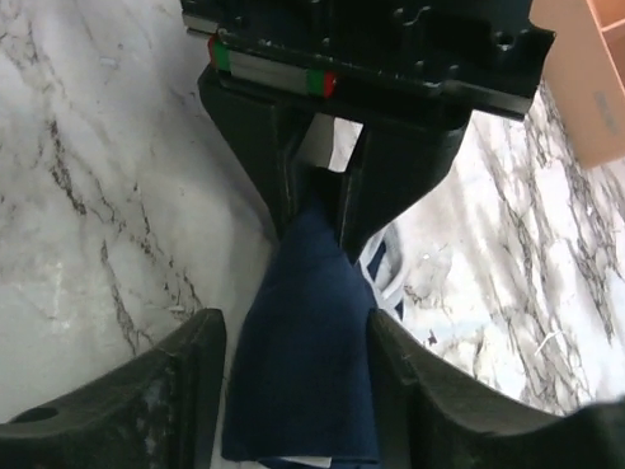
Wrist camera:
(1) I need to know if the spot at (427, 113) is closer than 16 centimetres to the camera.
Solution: Yes
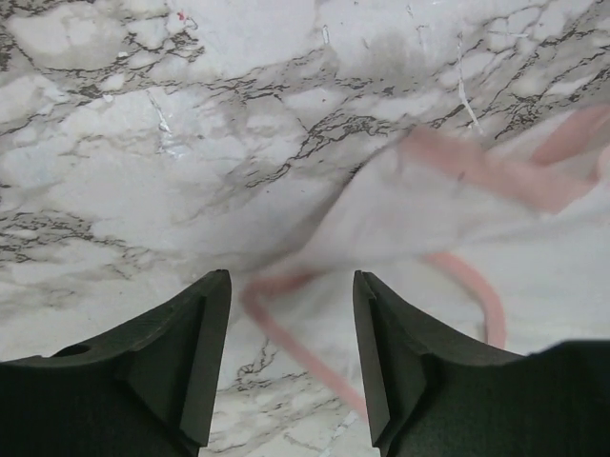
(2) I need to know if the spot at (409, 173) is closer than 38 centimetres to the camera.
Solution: Yes
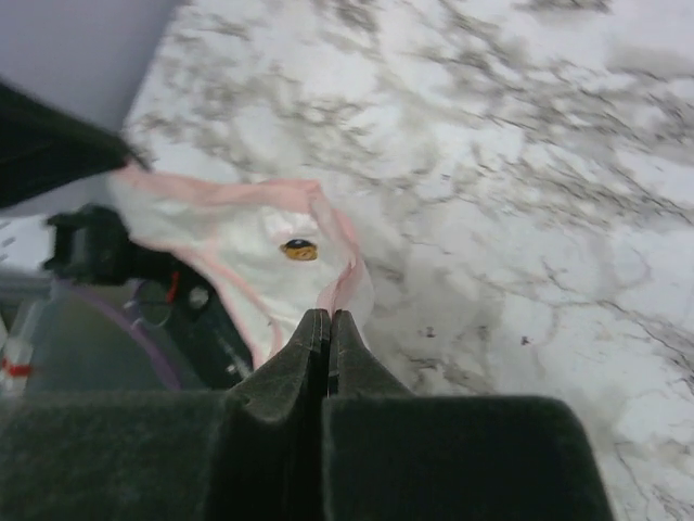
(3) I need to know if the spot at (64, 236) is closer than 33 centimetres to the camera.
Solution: No
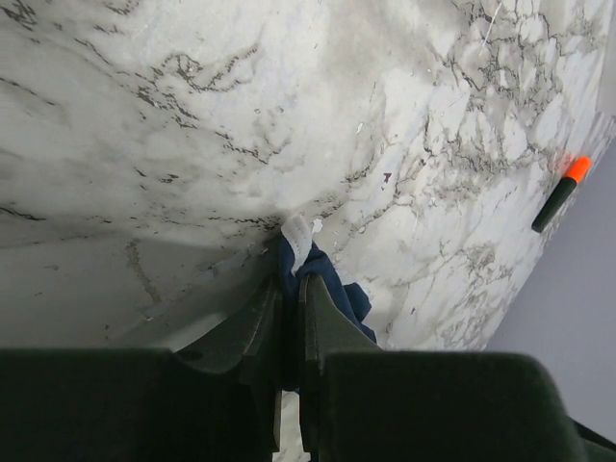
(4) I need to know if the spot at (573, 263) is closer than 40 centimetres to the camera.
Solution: No
